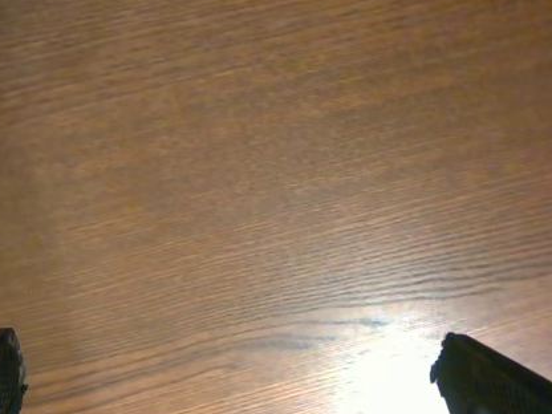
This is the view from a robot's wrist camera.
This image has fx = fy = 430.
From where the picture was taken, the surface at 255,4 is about 23.9 centimeters away.
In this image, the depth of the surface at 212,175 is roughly 24.5 centimeters.
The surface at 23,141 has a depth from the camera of 22.2 centimeters.
